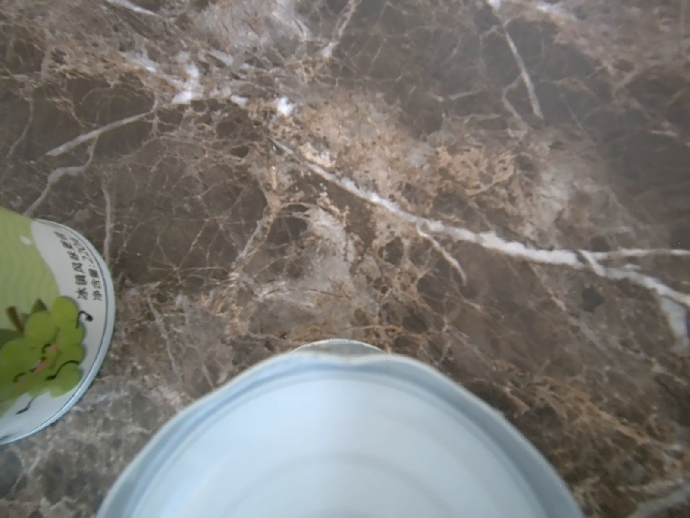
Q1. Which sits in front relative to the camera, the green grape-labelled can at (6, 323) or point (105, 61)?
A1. Should be the green grape-labelled can at (6, 323).

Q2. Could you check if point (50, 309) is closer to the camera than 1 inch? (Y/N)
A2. N

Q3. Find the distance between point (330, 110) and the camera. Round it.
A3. Maybe 12 centimeters.

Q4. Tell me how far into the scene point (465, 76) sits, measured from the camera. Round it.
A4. That's 13 centimeters.

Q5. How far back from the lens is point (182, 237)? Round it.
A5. It's about 11 centimeters away.

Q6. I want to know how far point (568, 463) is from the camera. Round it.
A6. Somewhere near 10 centimeters.

